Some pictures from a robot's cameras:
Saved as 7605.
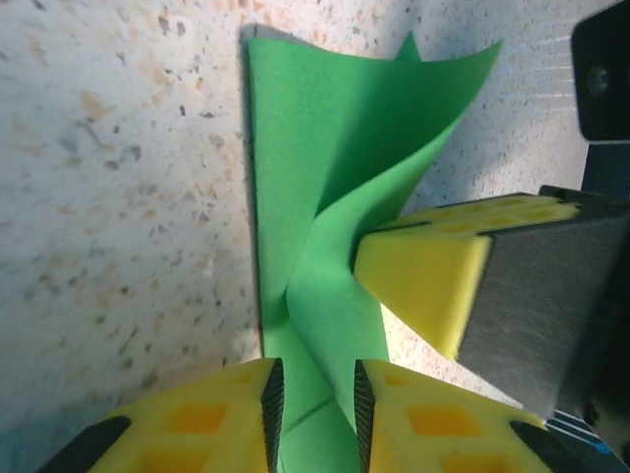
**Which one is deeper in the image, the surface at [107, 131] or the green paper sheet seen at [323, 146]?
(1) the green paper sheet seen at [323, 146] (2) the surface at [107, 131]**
1

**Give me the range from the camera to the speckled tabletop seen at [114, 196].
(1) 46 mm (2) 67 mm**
2

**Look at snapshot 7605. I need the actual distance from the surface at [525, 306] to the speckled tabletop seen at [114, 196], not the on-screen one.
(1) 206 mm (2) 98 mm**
2

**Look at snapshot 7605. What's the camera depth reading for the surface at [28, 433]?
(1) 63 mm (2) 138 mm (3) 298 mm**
1

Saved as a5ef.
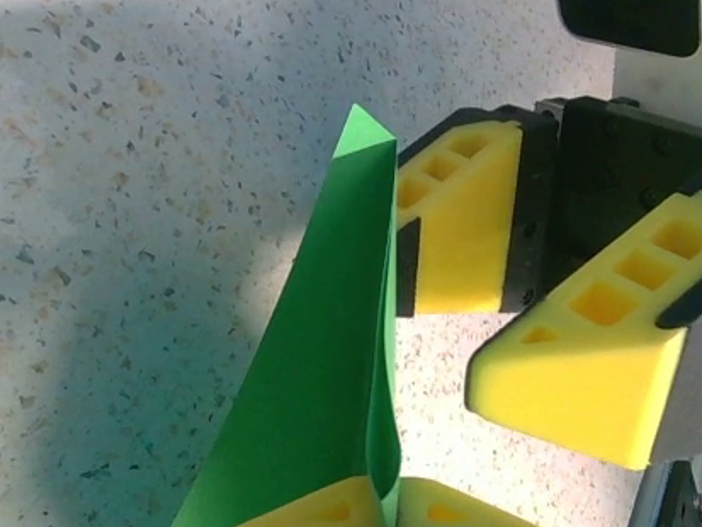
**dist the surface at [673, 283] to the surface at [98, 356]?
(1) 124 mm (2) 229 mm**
1

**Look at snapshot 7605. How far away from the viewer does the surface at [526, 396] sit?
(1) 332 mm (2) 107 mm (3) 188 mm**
2

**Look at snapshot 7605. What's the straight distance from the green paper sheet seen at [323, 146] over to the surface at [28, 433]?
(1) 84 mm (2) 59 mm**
1

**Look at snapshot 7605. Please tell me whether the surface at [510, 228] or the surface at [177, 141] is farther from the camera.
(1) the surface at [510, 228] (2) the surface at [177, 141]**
1

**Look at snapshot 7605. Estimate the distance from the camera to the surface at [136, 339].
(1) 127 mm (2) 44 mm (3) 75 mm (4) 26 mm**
3

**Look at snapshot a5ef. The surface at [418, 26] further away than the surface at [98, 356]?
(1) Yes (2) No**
1

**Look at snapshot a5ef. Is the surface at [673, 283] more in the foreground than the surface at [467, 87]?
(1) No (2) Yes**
2

